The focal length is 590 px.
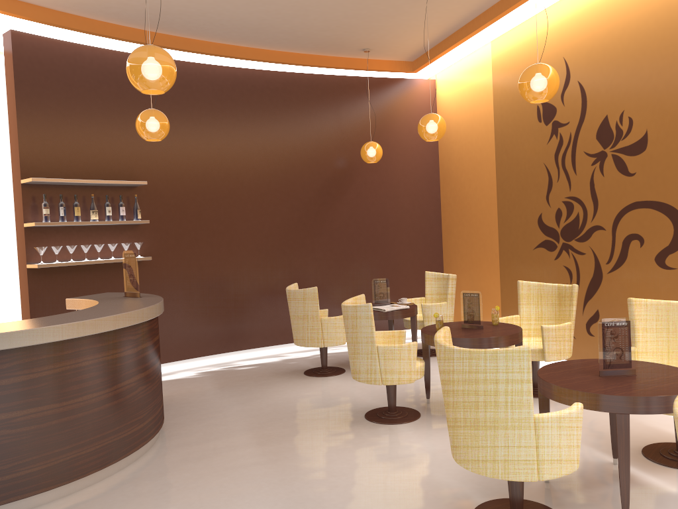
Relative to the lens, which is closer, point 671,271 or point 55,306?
point 671,271

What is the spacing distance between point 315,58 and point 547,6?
10.00 feet

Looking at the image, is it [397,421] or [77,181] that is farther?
[77,181]

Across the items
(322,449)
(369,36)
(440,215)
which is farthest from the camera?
(440,215)

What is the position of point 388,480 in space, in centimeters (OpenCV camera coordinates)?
(32, 143, 373)

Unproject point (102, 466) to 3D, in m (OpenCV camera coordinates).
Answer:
(-1.57, 1.41, 3.90)

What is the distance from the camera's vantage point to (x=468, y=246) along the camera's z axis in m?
8.15

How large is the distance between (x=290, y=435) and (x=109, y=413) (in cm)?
140

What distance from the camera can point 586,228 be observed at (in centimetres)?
590

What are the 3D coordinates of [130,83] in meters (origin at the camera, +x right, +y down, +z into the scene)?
(-2.44, -1.99, 6.87)

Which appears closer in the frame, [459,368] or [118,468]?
[459,368]

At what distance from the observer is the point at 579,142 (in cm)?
593

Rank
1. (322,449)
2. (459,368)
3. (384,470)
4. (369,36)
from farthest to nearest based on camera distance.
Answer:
(369,36)
(322,449)
(384,470)
(459,368)

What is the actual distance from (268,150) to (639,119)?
4.50 metres

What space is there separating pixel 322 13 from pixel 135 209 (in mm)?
3054

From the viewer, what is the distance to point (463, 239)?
828 centimetres

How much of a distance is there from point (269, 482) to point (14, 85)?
4.80m

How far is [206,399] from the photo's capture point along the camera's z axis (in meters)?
5.82

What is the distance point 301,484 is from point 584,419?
240 cm

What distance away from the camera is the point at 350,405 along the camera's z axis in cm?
536

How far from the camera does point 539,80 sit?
4.31 metres

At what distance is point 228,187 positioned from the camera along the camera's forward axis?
25.0 feet

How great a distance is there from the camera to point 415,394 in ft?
18.5
